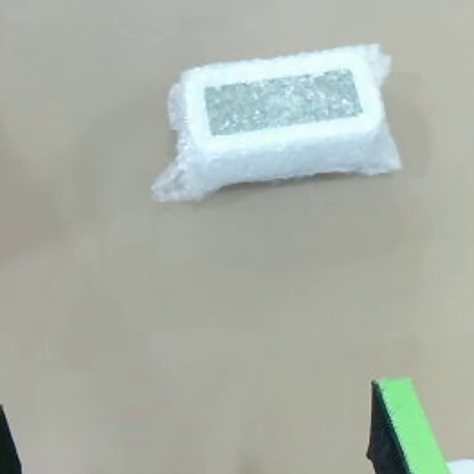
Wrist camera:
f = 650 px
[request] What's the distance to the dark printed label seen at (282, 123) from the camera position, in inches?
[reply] 17.6 inches
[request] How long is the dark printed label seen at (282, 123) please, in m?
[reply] 0.108 meters
